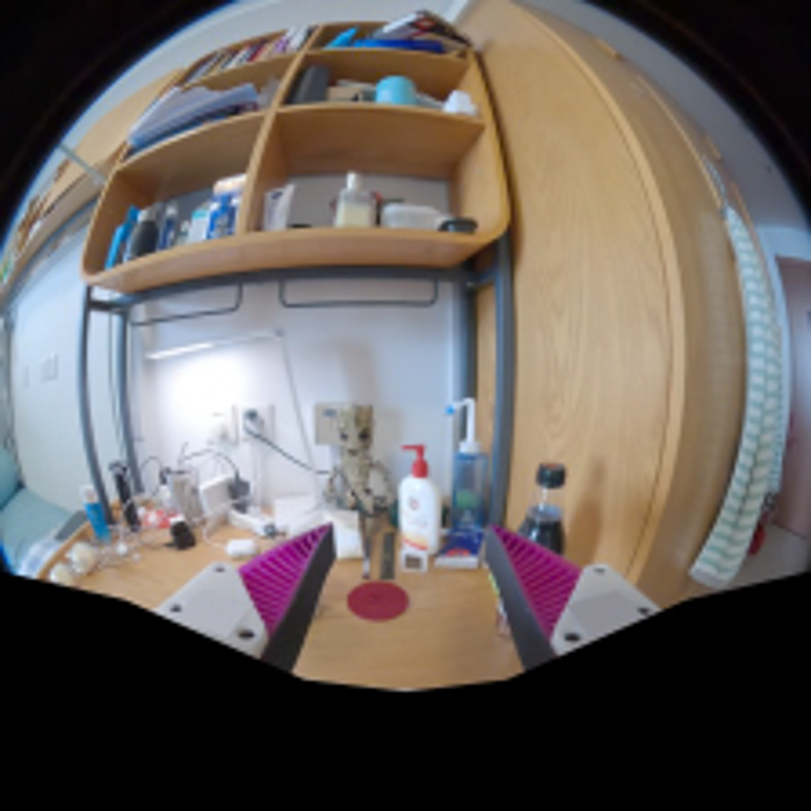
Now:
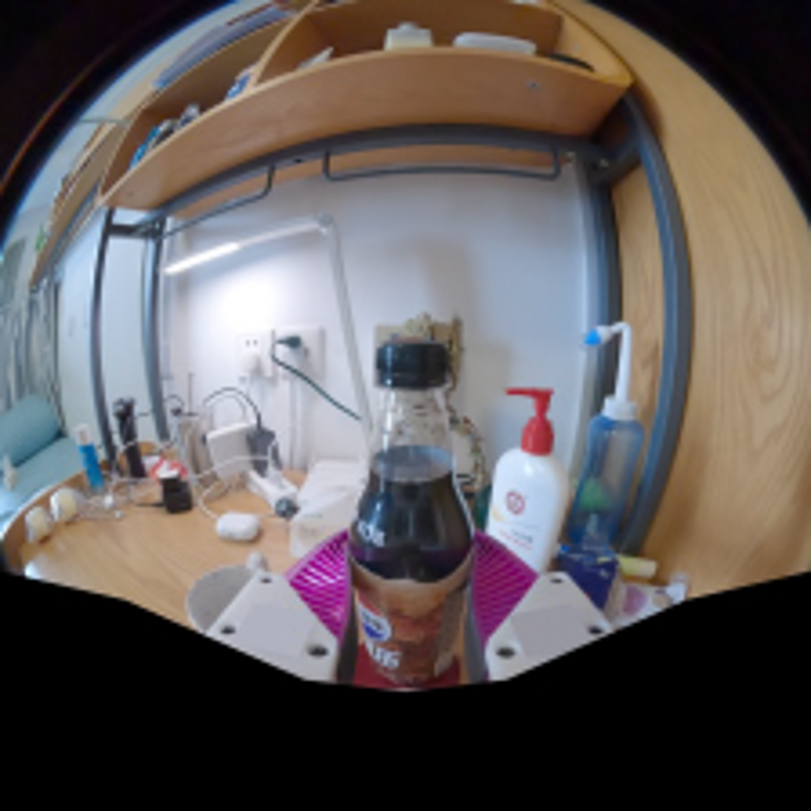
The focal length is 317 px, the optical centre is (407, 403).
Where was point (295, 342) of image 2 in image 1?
[253, 414]
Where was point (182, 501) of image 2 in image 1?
[189, 539]
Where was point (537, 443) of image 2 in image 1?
[421, 471]
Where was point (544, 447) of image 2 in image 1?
[425, 473]
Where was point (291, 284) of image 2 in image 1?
[247, 370]
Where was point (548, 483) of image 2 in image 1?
[430, 492]
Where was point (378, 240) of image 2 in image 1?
[310, 340]
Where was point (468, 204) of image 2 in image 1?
[373, 312]
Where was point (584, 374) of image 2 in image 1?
[453, 422]
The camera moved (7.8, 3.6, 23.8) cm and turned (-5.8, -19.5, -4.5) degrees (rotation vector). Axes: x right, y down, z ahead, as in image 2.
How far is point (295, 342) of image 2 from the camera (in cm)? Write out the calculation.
Same point in image 1: (253, 414)
Lens distortion: too large to triangulate
Estimated depth: about 48.6 cm
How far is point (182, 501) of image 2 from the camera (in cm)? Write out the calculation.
Same point in image 1: (189, 539)
Lens distortion: too large to triangulate
Estimated depth: about 36.5 cm
